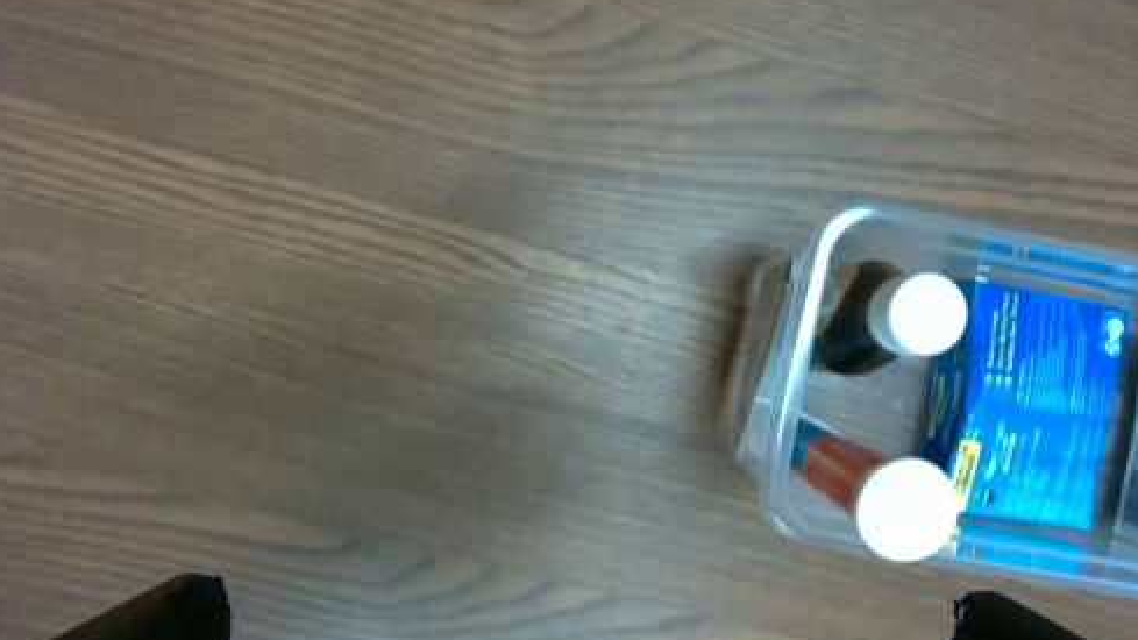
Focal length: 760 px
Query: Give your best guess for how wide the blue box at 1027,375 is. [cm]
Result: 8.4 cm
Query: What is the depth value of the blue box at 1027,375 (cm)?
Result: 35.5 cm
